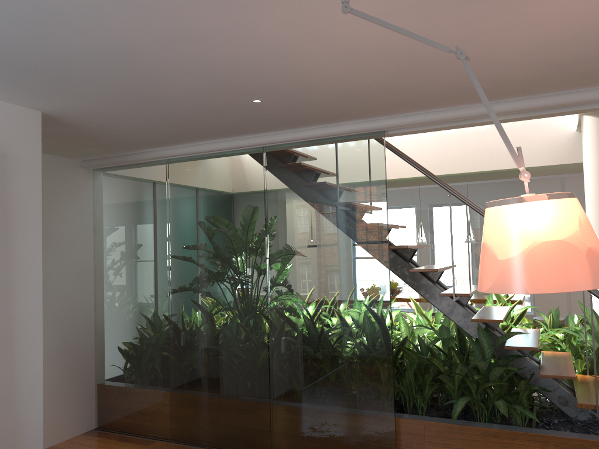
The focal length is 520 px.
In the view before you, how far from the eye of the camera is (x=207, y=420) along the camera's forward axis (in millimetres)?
3984

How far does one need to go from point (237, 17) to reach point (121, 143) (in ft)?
7.67

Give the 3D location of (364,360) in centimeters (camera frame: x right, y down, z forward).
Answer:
(44, 91, 346)

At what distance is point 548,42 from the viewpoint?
7.17 ft

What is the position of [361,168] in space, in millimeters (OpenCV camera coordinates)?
(418, -382, 3514)

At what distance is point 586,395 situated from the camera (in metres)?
3.28

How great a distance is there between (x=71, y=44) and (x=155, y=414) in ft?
10.4

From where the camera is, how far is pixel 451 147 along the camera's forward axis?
5531mm

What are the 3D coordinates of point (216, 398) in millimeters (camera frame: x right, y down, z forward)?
(-632, 1328, 3959)

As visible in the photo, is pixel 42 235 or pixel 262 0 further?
pixel 42 235

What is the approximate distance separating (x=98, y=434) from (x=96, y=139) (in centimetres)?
248

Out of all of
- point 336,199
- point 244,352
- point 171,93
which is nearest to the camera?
point 171,93

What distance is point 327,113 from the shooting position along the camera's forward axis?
3.21m

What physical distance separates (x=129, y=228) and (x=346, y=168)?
6.64ft

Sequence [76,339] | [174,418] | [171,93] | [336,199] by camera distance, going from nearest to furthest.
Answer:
[171,93] < [336,199] < [174,418] < [76,339]

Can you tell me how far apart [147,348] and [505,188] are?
3.86 metres

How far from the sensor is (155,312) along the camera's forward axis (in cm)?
428

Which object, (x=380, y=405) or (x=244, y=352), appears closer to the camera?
(x=380, y=405)

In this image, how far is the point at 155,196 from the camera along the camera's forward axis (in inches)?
170

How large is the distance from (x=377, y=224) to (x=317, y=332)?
865 millimetres

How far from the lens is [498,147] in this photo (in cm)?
533

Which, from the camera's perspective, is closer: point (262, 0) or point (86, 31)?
point (262, 0)

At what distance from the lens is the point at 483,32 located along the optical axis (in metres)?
2.06
